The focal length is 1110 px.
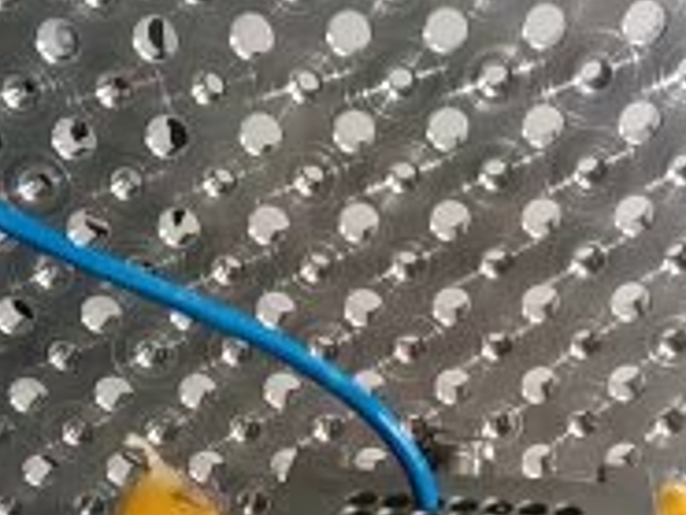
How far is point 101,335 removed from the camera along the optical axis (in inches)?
10.58

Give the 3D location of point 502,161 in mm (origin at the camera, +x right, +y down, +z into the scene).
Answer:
(36, -21, 250)

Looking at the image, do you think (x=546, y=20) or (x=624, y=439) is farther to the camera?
(x=624, y=439)

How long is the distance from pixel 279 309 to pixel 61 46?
0.246ft

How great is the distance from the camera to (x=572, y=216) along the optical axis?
0.827 ft

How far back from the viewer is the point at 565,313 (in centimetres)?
25.9

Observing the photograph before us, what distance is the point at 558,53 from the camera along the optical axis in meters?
0.242

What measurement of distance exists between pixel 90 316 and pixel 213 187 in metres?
0.044

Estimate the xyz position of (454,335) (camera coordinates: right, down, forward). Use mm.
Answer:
(26, 18, 262)

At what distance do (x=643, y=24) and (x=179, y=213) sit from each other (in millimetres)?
110

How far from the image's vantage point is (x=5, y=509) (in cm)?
28.4

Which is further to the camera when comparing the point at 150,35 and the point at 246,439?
the point at 246,439

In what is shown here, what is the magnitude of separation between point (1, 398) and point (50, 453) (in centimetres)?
1.8

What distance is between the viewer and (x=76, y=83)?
0.252m

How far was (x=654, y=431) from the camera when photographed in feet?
0.874

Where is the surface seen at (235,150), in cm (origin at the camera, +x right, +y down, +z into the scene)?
(-2.4, -2.4, 25.4)

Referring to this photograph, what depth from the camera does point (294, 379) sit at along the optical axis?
26.9 centimetres

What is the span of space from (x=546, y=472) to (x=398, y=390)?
4.3 cm

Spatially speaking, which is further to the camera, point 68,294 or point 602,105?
point 68,294

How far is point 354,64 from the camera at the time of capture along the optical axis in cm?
24.6
